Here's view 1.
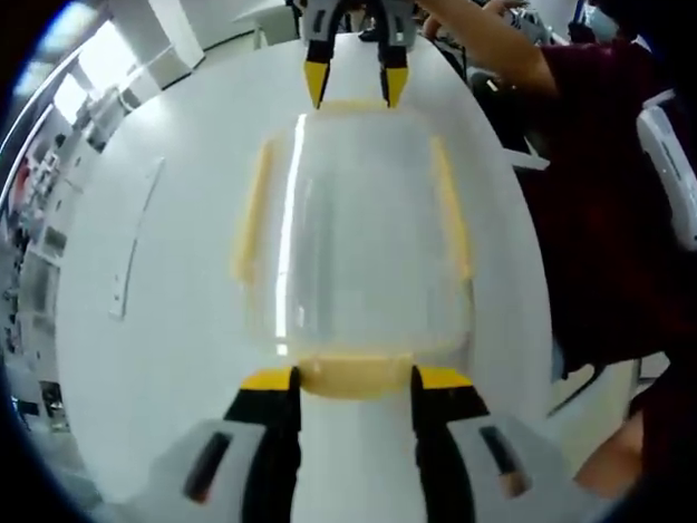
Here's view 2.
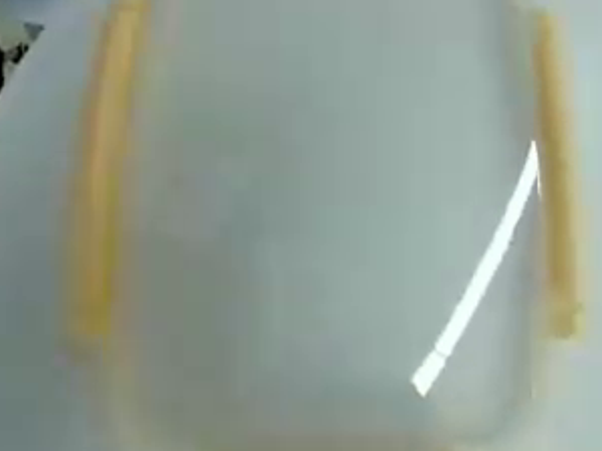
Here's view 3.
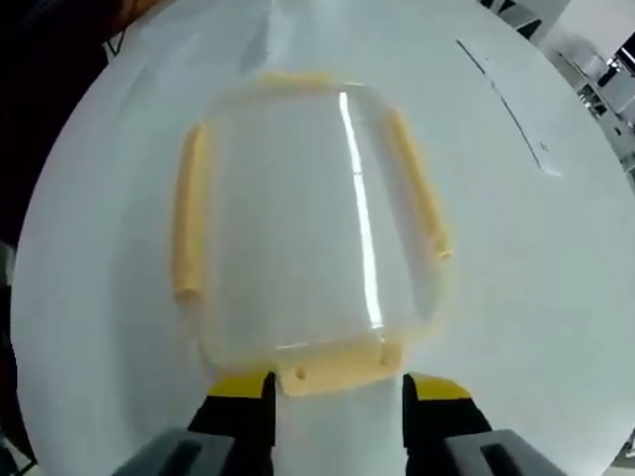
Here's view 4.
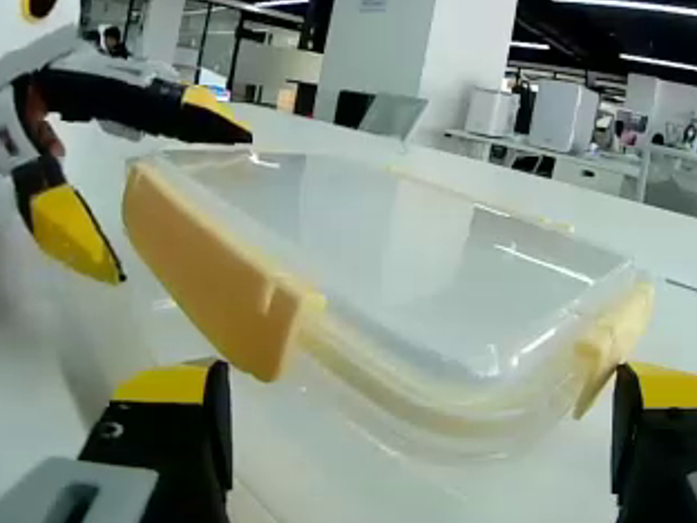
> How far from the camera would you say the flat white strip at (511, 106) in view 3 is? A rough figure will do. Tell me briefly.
Somewhere near 26 cm.
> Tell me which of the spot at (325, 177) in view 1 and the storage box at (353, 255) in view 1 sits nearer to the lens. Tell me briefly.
The storage box at (353, 255) in view 1, I think.
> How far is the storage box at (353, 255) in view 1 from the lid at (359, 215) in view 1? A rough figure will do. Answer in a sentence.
That's roughly 4 cm.
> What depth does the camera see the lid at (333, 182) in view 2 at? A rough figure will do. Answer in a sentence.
I'd estimate 14 cm.
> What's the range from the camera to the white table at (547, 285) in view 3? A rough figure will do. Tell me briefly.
Roughly 16 cm.
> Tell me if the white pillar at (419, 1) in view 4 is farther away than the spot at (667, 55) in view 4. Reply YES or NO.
NO
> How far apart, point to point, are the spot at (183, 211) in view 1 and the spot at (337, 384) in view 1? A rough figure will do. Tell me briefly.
About 31 cm, straight-line.
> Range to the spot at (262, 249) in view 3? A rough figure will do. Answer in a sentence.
It's about 16 cm away.
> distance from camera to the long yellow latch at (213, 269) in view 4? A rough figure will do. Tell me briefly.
About 13 cm.
